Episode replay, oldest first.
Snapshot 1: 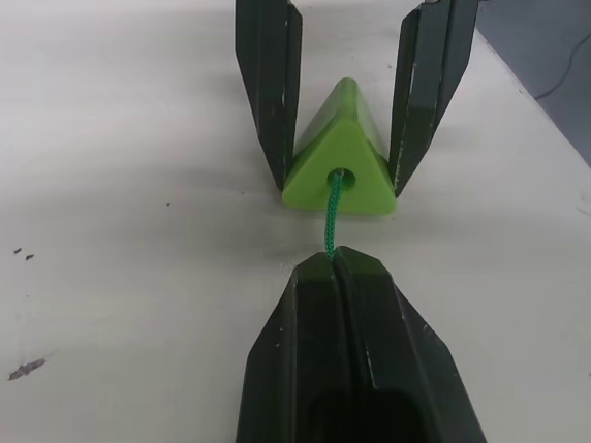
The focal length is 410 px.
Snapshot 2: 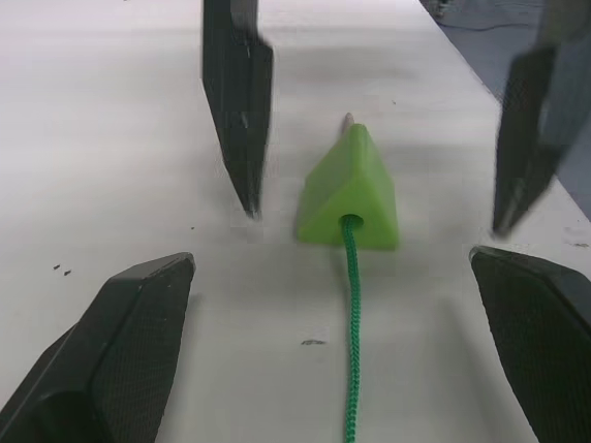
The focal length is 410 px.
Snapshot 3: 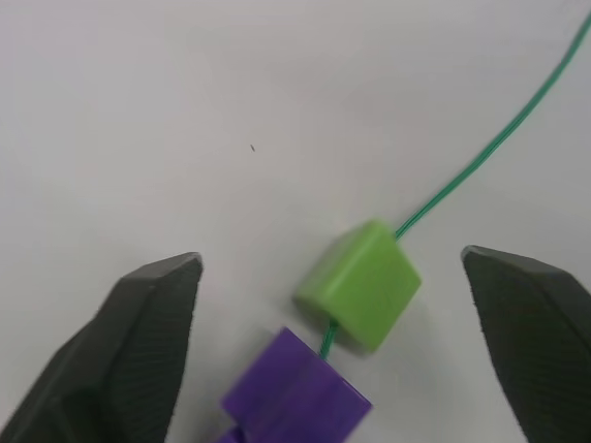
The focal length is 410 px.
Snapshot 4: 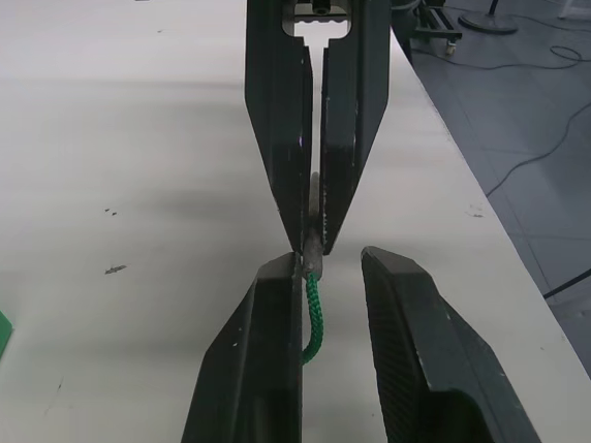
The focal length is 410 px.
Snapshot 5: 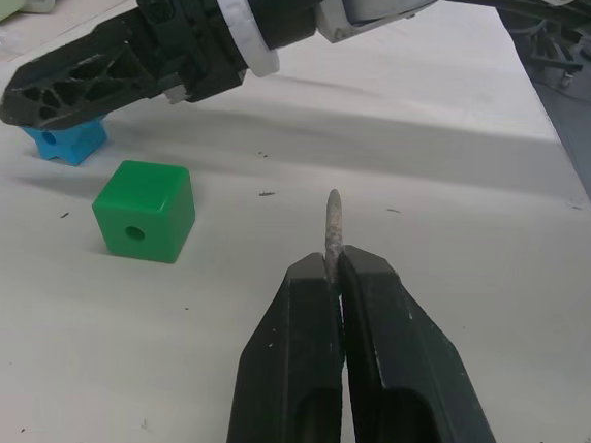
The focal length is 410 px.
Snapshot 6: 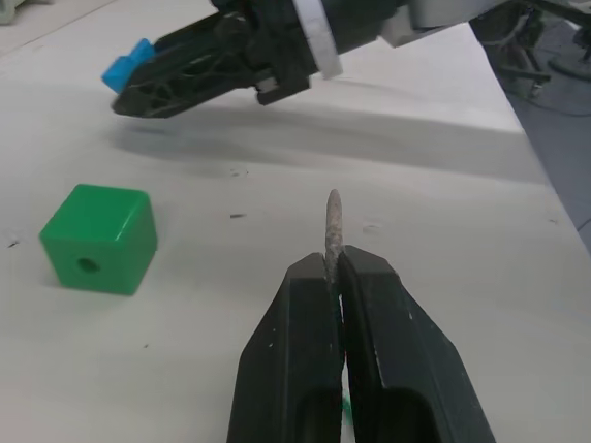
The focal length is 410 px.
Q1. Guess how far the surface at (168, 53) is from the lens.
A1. Approximately 0.190 metres.

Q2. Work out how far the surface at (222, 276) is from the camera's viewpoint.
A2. Its depth is about 0.165 metres.

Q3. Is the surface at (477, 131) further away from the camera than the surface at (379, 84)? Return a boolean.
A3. false

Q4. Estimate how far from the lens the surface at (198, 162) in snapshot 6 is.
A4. Roughly 0.223 metres.

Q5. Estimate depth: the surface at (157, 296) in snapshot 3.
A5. I'd say 0.073 metres.

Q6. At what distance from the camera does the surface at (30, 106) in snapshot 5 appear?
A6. Roughly 0.164 metres.

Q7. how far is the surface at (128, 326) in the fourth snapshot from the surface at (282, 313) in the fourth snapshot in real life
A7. They're about 0.091 metres apart.

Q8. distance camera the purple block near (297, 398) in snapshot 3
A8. I'd estimate 0.102 metres.

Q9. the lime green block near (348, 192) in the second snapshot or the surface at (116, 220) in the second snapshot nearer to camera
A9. Closer: the lime green block near (348, 192) in the second snapshot

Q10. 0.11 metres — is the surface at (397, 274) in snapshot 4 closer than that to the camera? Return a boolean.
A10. true

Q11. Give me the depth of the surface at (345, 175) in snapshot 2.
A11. 0.116 metres.

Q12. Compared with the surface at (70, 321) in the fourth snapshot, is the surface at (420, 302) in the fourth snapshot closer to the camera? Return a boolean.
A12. true

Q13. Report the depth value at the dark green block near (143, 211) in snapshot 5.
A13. 0.150 metres.

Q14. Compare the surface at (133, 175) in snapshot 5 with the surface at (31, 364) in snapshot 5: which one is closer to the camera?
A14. The surface at (31, 364) in snapshot 5 is the nearer one.

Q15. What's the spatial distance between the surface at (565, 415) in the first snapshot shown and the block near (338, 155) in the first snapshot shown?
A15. 0.078 metres or so.

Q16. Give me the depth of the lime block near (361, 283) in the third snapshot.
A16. 0.118 metres, roughly.

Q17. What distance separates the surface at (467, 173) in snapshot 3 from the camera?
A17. Its depth is about 0.155 metres.

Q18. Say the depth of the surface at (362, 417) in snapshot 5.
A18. I'd say 0.067 metres.

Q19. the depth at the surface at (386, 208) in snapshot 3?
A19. Around 0.151 metres.

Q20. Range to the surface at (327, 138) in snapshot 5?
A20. 0.246 metres or so.

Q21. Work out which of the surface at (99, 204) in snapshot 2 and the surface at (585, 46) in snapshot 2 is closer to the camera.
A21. Looks like the surface at (585, 46) in snapshot 2.

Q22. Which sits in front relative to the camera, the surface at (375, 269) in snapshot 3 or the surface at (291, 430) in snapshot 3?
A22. Pretty sure it's the surface at (291, 430) in snapshot 3.

